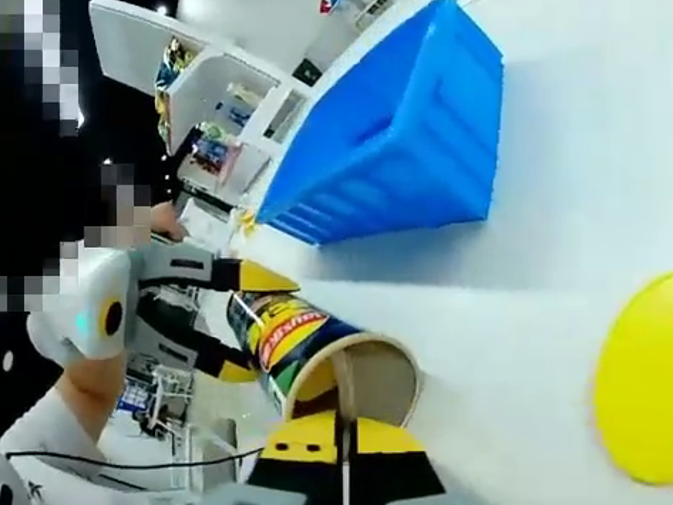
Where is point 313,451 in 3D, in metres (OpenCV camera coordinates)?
(-0.007, 0.056, 0.071)

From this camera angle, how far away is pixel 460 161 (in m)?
0.13

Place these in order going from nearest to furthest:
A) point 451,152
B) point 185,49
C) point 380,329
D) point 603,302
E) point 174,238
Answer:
point 603,302 → point 451,152 → point 380,329 → point 174,238 → point 185,49

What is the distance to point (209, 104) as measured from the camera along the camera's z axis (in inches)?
51.19

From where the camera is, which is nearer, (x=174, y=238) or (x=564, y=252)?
(x=564, y=252)

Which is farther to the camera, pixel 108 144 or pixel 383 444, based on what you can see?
pixel 108 144

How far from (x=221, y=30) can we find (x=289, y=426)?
132.86 inches

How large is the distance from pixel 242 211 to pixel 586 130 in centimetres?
109.1

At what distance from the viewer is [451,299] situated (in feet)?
0.47

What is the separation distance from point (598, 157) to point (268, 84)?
132.7 centimetres

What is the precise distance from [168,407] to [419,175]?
6550mm

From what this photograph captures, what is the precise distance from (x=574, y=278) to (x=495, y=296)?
0.128 ft

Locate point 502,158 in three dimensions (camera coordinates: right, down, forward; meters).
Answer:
(0.095, -0.056, 0.149)

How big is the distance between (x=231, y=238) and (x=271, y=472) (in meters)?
1.18

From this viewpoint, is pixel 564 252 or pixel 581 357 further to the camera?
pixel 564 252

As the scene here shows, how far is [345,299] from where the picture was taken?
23.3cm

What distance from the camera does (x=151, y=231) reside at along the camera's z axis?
209 millimetres

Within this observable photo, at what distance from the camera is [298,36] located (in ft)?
7.47

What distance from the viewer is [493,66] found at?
0.16 meters

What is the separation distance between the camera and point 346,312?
223mm

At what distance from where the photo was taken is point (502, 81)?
16.9cm

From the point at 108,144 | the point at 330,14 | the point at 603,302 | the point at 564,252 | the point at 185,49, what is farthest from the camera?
the point at 108,144

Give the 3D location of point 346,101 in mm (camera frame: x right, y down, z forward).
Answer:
(9, -166, 300)
